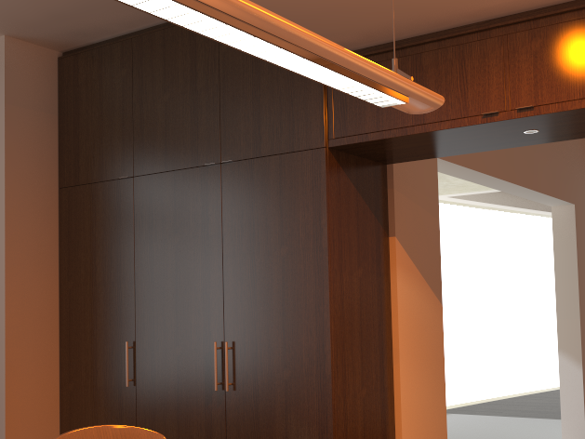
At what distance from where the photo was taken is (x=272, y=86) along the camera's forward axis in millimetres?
4226

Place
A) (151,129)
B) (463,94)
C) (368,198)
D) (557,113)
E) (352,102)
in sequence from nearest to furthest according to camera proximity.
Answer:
(557,113), (463,94), (352,102), (368,198), (151,129)

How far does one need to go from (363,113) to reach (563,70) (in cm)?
93

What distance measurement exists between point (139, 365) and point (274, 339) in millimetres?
941

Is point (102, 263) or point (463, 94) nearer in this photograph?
point (463, 94)

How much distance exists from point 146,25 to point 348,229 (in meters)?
1.73

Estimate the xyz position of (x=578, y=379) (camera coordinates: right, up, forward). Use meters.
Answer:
(2.58, -1.44, 7.41)

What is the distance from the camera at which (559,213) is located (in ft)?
25.0

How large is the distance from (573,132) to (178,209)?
2066 mm

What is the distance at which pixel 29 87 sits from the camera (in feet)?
16.3

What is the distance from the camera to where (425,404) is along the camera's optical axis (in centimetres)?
464

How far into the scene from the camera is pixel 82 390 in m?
4.84

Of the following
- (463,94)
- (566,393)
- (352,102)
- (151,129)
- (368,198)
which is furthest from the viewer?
(566,393)

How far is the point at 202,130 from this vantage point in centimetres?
447

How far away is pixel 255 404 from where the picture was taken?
13.6 ft

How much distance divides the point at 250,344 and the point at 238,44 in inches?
111

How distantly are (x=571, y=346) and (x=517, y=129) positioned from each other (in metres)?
4.31

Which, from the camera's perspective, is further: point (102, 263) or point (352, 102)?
point (102, 263)

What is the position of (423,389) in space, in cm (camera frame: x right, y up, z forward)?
(74, -96, 464)

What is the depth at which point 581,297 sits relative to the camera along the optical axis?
7544 millimetres

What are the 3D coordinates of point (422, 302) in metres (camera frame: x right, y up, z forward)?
(0.74, -0.48, 4.71)

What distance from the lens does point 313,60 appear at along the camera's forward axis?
5.29 ft

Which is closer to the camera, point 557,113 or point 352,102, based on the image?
point 557,113
